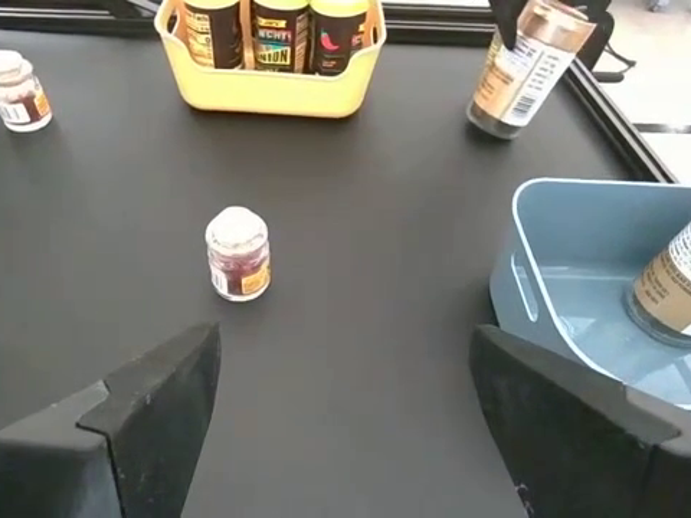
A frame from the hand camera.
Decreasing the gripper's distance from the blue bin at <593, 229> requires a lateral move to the right.
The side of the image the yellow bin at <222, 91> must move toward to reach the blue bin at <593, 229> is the right.
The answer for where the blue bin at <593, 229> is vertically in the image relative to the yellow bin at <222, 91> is down.
